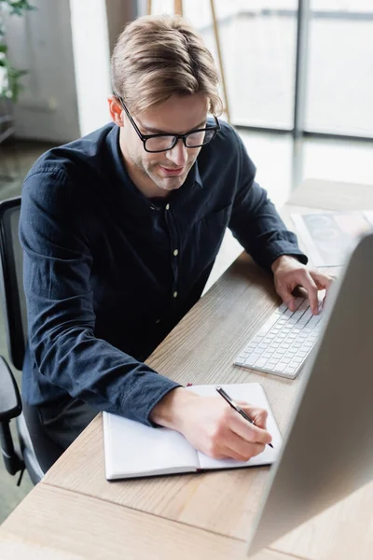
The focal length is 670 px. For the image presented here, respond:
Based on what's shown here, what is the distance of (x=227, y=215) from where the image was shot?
1.61 metres

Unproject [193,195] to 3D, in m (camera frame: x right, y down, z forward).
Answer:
(0.02, -0.18, 1.47)

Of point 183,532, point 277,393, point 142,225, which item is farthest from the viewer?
point 142,225

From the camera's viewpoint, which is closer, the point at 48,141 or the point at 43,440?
the point at 43,440

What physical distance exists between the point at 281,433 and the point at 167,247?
544 millimetres

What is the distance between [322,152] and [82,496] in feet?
12.6

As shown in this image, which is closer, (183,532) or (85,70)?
(183,532)

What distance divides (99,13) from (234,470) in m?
3.76

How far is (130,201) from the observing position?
52.9 inches

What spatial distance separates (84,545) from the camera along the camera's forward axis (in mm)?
847

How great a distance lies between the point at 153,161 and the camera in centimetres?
126

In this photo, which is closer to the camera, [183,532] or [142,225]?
[183,532]

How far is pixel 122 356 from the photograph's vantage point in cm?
112

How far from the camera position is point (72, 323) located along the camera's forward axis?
118cm

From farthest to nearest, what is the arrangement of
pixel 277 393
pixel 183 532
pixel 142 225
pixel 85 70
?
pixel 85 70 → pixel 142 225 → pixel 277 393 → pixel 183 532

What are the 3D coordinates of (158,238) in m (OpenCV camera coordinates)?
(-0.06, -0.09, 1.42)

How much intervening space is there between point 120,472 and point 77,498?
0.22ft

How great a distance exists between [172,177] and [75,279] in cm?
27

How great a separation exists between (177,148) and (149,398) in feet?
1.53

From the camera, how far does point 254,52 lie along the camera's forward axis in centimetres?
495

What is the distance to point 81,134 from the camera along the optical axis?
4555 millimetres

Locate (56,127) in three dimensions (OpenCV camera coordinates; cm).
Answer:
(-90, -105, 464)

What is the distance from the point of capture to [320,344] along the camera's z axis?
47cm
